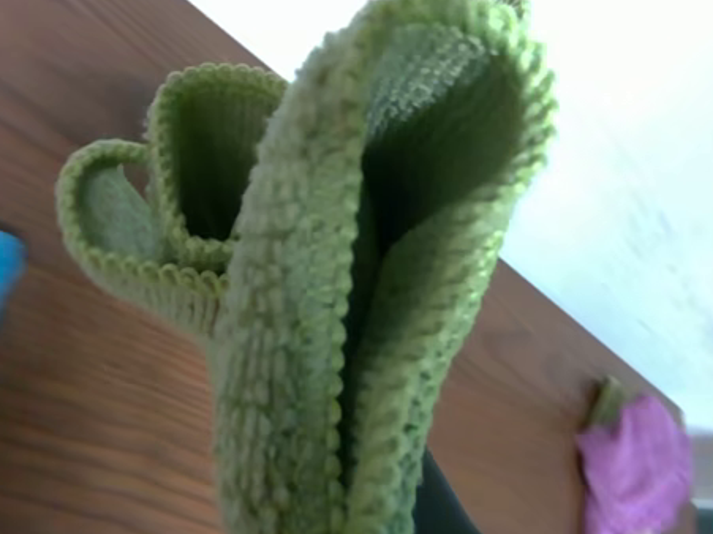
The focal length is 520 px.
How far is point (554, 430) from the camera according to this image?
591 millimetres

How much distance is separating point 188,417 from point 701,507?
4.223ft

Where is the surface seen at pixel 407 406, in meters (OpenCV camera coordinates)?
(0.006, 0.018, 0.065)

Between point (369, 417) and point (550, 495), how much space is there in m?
0.582

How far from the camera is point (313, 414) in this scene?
64 millimetres

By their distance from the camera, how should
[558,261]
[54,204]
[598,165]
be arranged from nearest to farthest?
[54,204] → [598,165] → [558,261]

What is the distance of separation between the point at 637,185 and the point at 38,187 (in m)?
0.502

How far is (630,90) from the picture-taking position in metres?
0.410

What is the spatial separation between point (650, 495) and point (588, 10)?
57.7cm

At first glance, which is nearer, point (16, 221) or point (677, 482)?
point (16, 221)

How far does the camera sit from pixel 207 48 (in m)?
0.348

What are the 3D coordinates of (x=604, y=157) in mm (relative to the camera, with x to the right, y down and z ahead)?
(230, -102, 471)

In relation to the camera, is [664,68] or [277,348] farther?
[664,68]

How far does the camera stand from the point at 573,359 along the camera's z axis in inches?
26.28

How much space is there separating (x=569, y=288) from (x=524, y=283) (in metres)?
0.100

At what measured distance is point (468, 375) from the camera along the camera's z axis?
490mm

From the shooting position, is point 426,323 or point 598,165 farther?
point 598,165

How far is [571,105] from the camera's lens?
0.425m

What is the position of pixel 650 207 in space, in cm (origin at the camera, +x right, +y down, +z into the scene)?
(30.5, -6.2, 52.6)

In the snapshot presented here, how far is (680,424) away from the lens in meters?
1.071

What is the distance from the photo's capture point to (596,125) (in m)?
0.441

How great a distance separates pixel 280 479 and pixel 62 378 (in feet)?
0.753

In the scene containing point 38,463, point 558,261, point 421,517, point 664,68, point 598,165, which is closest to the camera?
point 421,517
